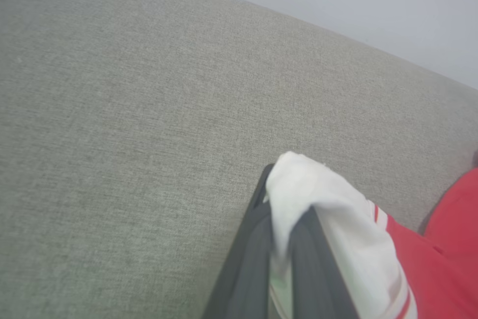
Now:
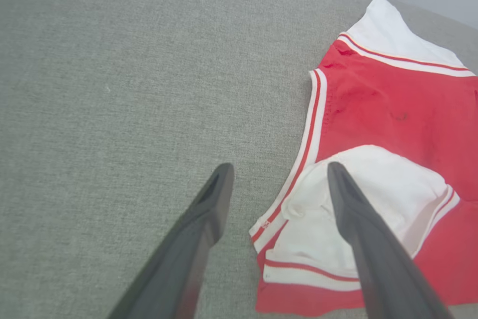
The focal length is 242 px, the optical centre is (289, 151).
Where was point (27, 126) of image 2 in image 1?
out of view
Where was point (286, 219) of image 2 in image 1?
moved
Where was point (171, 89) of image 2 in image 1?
[86, 66]
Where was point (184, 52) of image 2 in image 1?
[111, 39]
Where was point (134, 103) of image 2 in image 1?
[41, 73]
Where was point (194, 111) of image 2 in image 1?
[104, 87]
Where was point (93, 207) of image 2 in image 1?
out of view
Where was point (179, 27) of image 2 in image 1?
[113, 21]
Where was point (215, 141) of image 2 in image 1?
[120, 114]
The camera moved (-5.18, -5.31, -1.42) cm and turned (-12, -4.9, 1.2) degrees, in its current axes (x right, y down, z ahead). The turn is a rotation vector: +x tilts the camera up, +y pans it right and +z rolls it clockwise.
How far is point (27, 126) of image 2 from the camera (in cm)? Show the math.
Match in image 1: out of view, so can't triangulate
Depth ~ 16.3 cm
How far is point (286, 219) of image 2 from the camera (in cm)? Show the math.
Match in image 1: it moved, so can't triangulate
Depth ~ 16.6 cm
